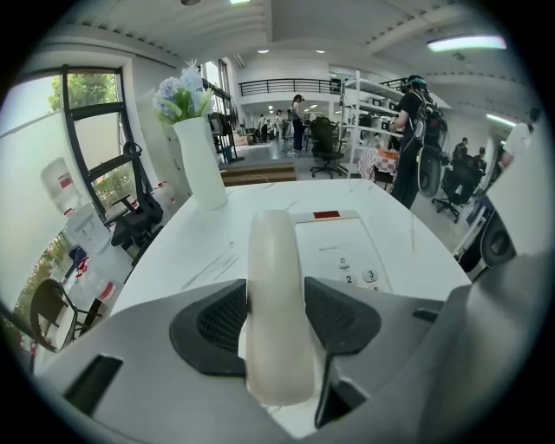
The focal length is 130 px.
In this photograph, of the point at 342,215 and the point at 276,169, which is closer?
the point at 342,215

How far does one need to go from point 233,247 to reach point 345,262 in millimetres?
187

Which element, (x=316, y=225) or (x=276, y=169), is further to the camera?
(x=276, y=169)

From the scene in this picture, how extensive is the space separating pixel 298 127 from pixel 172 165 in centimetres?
325.9

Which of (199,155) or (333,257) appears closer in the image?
(333,257)

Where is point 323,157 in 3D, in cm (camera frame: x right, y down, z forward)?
(91.1, -117.3, 228.1)

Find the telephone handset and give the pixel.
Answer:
(275, 247)

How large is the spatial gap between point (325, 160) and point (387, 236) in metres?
2.76

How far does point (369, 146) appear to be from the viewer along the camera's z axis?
1.88 metres

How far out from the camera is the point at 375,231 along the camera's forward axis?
24.3 cm

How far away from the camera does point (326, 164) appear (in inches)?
99.95

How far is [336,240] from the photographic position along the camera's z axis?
159mm

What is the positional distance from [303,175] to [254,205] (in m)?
2.50

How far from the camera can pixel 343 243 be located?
156 millimetres

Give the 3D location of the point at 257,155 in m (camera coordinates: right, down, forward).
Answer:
(-0.529, -1.761, 3.417)

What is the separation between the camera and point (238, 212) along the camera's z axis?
0.33m

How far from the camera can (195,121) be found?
231mm

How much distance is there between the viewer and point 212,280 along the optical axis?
0.18 metres
